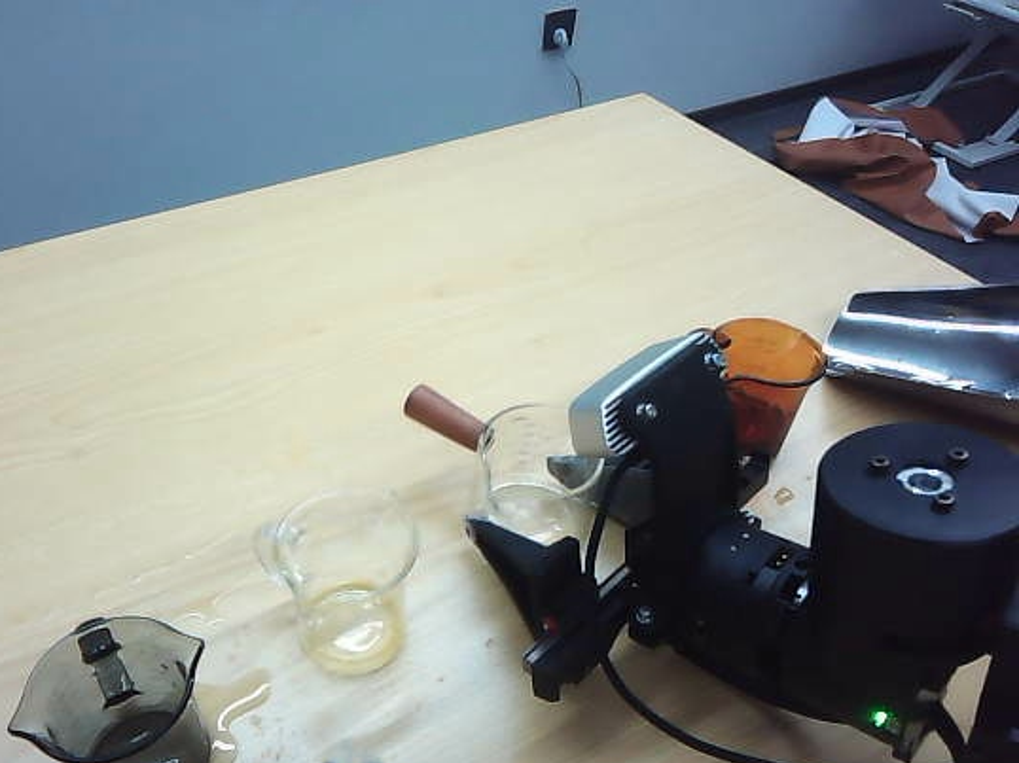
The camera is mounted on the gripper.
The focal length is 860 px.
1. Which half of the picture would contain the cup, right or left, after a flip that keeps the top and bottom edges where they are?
Right.
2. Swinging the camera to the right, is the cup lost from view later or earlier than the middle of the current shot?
Earlier.
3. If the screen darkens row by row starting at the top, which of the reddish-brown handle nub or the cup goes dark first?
The reddish-brown handle nub.
